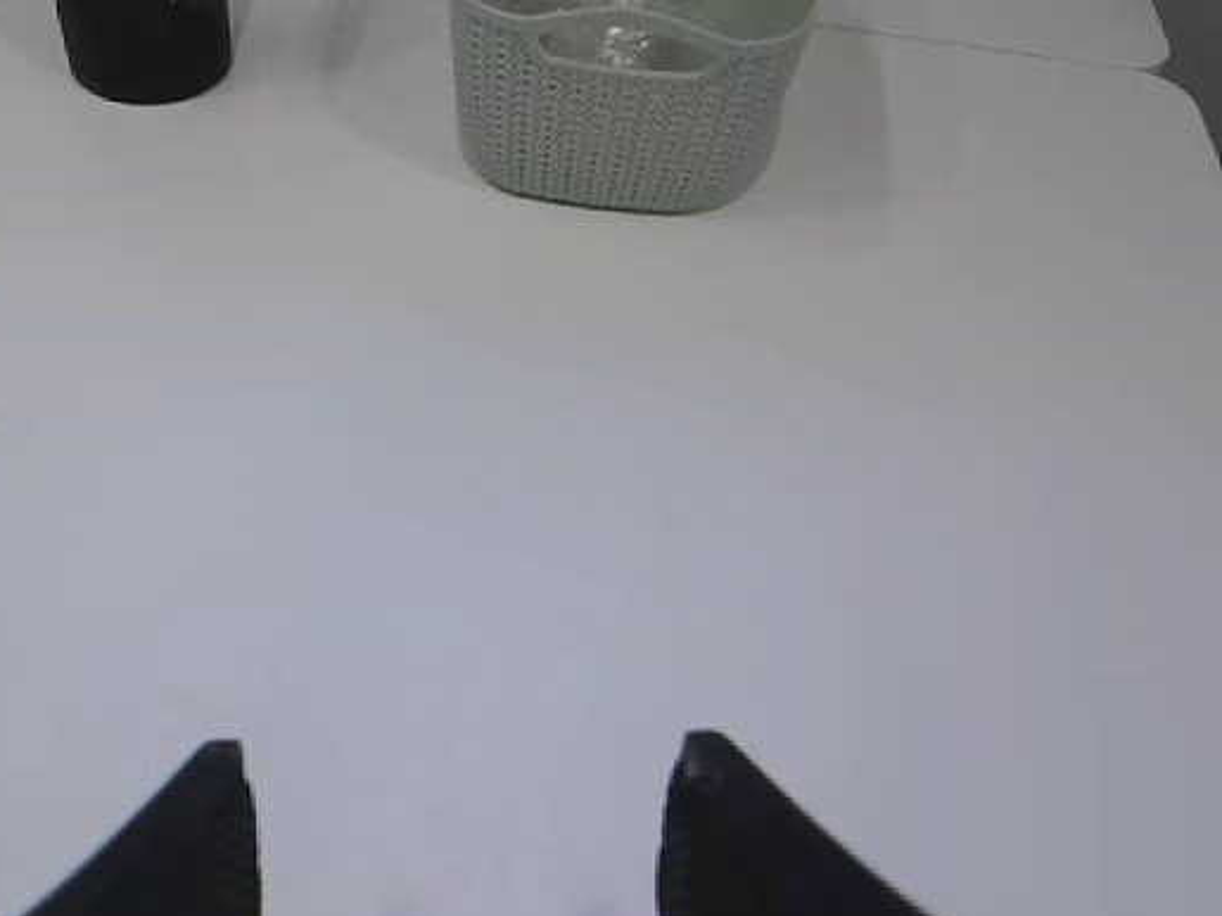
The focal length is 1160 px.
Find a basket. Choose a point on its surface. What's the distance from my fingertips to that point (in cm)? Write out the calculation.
Where the fingertips would meet: pixel (456, 770), depth ≈ 12.1 cm
Basket: pixel (670, 131), depth ≈ 48.6 cm
Ahead = object depth - fingertip depth = 48.6 - 12.1 = 36.5 cm
Right of the fingertips ≈ 8.5 cm
Down from the fingertips ≈ -19.0 cm
Total distance = sqrt(ahead^2 + right^2 + down^2) = sqrt(36.5^2 + 8.5^2 + (-19.0)^2) = 42.0 cm
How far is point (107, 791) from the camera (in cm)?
35.6
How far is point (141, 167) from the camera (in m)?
0.533
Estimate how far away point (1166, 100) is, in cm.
60.3
